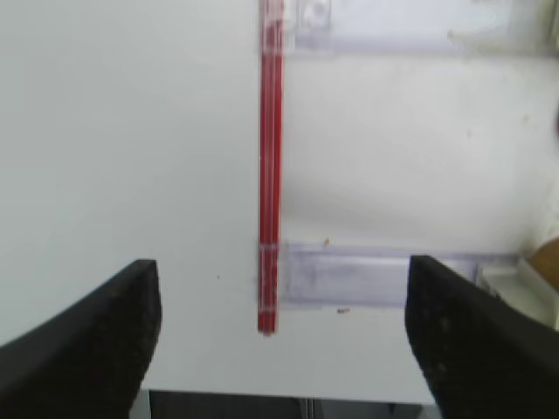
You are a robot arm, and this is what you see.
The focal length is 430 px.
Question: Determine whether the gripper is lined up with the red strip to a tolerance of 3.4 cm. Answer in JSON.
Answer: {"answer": false}

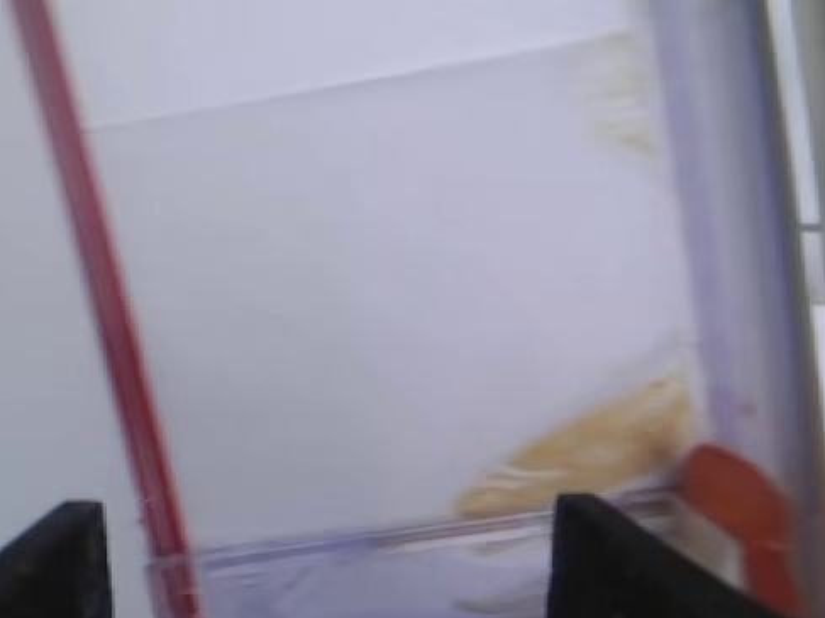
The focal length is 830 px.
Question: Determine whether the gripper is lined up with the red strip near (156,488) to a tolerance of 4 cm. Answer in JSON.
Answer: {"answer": false}

